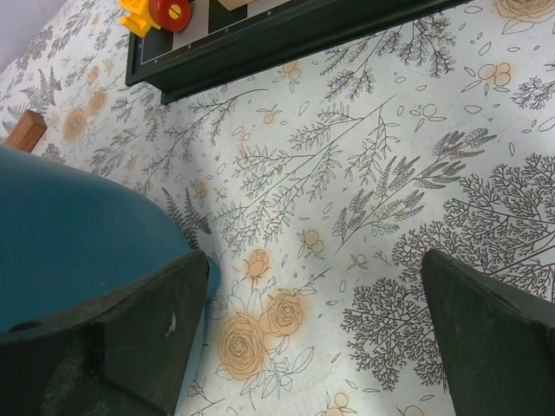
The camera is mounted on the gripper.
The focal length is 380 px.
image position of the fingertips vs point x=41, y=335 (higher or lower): higher
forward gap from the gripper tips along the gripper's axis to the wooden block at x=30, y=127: 25.7 centimeters
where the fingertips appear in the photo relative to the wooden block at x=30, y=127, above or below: below
